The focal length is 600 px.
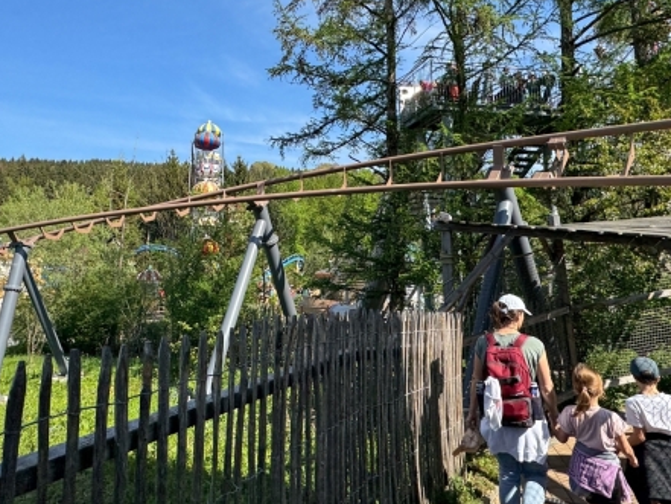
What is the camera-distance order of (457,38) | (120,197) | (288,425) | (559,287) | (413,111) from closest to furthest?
(288,425), (559,287), (457,38), (413,111), (120,197)

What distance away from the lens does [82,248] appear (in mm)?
16203

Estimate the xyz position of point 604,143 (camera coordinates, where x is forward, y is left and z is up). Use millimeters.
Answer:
(9178, -3905, 1613)

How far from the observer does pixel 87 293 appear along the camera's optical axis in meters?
15.6

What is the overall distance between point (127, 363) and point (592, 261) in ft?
27.9

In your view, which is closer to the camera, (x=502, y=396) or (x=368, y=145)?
(x=502, y=396)

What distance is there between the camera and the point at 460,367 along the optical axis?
19.3 ft

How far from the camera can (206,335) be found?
218 cm

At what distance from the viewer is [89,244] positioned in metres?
16.3

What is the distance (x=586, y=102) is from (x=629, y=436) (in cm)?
637

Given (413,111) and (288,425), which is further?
(413,111)

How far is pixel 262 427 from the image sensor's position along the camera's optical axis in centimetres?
268

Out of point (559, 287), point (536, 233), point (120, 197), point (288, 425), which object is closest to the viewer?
point (288, 425)

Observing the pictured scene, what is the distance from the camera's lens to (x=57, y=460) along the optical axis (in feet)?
5.31

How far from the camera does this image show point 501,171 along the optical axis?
3792mm

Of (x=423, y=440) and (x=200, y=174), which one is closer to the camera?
(x=423, y=440)

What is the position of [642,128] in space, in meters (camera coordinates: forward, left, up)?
(2.44, -1.18, 0.49)

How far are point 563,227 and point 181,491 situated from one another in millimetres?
4715

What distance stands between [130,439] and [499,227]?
4803 millimetres

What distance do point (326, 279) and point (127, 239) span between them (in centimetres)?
837

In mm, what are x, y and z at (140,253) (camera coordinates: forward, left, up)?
(17259, 5726, -31)

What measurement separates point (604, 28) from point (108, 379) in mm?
10938

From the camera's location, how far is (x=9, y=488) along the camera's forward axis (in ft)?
4.74
